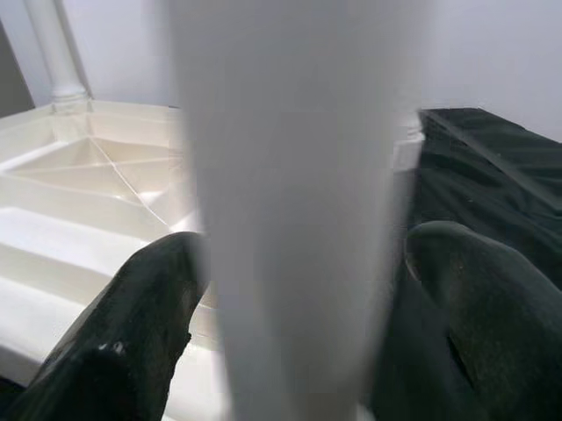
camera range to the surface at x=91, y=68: 0.58 m
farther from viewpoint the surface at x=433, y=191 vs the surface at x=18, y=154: the surface at x=18, y=154
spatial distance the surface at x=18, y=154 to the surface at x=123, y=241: 0.26 m
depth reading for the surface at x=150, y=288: 0.07 m
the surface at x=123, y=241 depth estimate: 0.26 m
